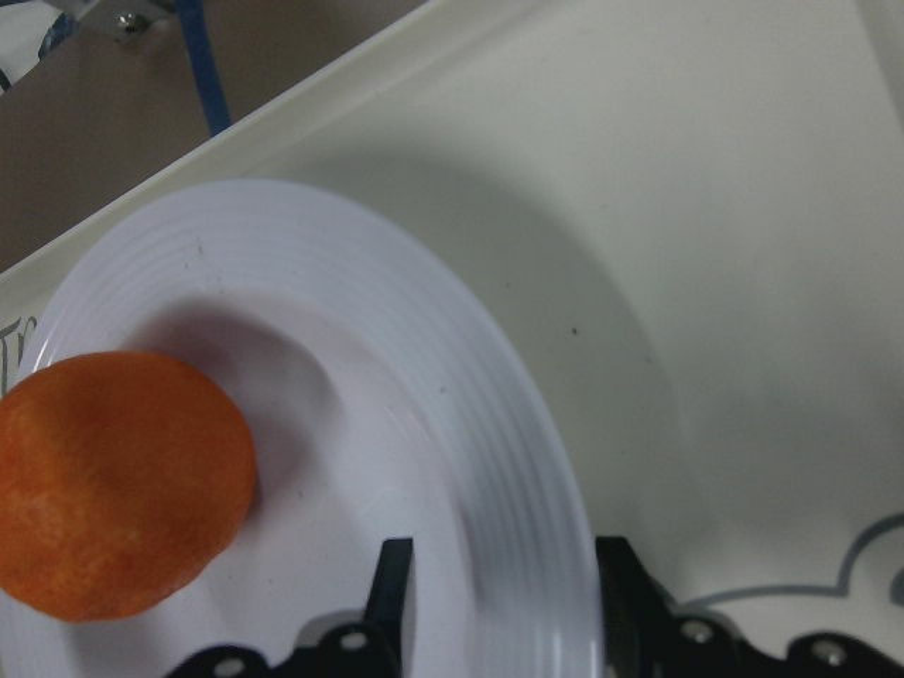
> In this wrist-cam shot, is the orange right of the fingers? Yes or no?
No.
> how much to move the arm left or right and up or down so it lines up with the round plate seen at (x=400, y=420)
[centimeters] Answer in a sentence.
You point straight at the round plate after moving 2.7 centimeters to the left and 3.5 centimeters up.
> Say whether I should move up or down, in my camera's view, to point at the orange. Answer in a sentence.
In image space, the end effector points at the orange after moving up.
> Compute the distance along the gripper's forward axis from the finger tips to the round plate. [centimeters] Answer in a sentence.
The gripper's remaining advance to be level with the round plate is 2.3 centimeters.
